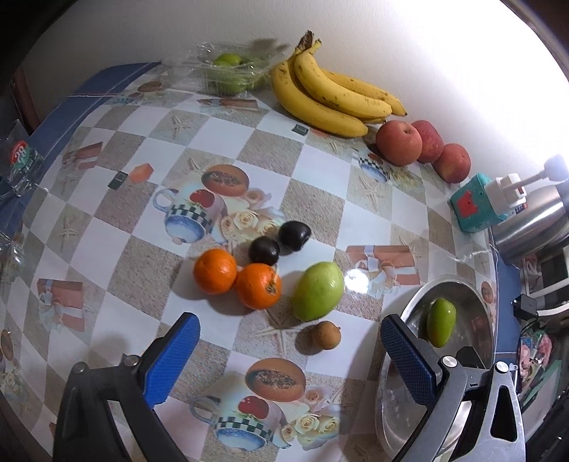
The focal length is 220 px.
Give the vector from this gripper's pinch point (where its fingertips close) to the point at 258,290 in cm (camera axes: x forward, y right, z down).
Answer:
(2.5, -2.1, -0.6)

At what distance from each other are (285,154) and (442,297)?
259 mm

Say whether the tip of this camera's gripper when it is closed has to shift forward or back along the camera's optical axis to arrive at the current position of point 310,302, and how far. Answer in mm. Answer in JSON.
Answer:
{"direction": "forward", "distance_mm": 31}

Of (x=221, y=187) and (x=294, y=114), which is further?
(x=294, y=114)

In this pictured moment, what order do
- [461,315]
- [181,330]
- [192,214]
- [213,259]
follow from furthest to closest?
[461,315], [192,214], [213,259], [181,330]

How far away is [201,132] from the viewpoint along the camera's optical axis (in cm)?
22.9

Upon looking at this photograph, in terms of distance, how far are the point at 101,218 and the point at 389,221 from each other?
332 millimetres

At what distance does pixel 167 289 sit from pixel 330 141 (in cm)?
26.6

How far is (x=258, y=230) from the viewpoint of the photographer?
20.4 centimetres

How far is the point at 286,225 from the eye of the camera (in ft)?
0.629

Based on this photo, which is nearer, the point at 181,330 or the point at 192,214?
the point at 181,330

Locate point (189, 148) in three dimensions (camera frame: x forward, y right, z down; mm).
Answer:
(218, -117, -121)

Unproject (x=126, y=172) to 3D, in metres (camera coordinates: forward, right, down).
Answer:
(0.191, -0.188, -0.091)

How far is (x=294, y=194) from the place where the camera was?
22.6 centimetres

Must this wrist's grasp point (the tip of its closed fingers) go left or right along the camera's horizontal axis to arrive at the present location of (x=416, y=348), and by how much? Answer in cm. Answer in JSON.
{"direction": "right", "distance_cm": 5.6}

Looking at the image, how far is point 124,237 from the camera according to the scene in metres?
0.170

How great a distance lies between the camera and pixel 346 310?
0.646 feet

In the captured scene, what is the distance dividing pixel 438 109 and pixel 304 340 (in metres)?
0.450

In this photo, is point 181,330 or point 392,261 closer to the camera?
point 181,330

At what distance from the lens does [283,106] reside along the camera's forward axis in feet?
0.865

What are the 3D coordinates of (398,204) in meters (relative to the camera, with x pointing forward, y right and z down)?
(0.258, 0.146, -0.061)

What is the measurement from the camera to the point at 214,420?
13.5 centimetres

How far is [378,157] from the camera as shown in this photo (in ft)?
0.935

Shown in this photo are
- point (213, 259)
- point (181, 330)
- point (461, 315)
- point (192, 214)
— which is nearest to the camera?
point (181, 330)

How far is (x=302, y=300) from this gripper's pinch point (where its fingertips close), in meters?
0.035

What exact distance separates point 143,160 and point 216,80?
0.557 ft

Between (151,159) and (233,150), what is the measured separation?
101mm
